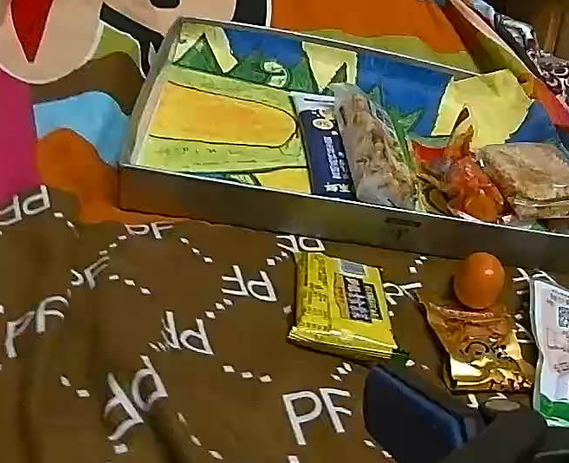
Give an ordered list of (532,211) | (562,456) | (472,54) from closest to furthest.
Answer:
(562,456) → (532,211) → (472,54)

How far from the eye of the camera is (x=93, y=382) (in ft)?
0.761

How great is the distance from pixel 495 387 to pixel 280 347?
0.110 m

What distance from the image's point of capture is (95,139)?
0.419 metres

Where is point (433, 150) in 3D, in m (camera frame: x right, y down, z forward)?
(0.125, -0.065, 0.521)

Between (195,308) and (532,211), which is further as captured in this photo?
(532,211)

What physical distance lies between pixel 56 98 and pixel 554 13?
0.744 meters

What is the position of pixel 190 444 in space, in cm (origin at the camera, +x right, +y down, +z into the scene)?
(-3.0, 7.3, 20.9)

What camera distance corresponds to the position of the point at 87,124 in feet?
1.405

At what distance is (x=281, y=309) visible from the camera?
341 mm

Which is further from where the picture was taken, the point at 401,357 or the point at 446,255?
the point at 446,255

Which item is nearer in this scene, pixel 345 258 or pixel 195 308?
pixel 195 308

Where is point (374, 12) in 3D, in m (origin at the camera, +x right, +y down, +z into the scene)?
(0.102, -0.230, 0.655)

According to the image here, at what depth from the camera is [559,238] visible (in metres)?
0.412

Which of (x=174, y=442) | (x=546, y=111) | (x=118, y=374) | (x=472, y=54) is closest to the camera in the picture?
(x=174, y=442)

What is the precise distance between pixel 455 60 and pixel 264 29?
0.219 metres

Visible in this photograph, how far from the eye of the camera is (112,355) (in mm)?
239

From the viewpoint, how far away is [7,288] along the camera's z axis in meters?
0.266

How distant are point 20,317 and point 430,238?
261mm

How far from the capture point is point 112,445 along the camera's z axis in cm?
20.5

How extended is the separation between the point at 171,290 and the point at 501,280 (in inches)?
7.90

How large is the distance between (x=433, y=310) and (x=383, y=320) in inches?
2.11

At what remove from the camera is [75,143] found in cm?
40.0
